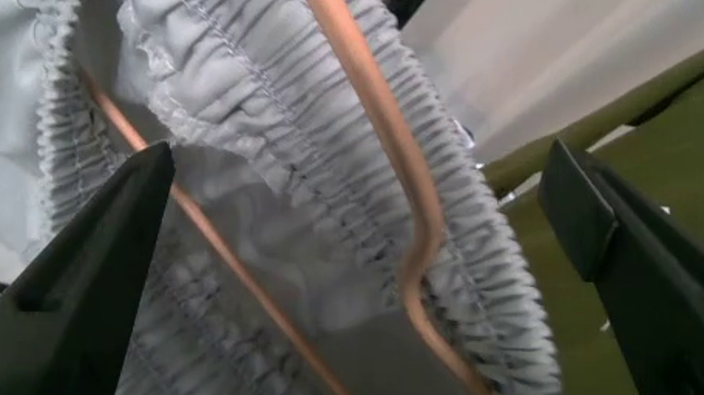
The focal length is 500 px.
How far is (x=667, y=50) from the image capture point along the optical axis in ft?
3.254

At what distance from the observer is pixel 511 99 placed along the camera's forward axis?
1334 millimetres

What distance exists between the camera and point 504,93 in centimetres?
135.0

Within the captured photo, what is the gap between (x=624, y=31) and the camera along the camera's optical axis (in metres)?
1.035

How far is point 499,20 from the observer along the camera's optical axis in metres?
1.265

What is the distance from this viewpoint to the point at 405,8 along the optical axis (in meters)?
0.571

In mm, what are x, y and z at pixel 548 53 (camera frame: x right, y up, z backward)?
(468, 346, -1197)

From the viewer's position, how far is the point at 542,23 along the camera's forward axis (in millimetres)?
1176

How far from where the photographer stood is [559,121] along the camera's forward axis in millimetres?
1220

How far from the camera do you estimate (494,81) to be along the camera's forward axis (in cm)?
135.3
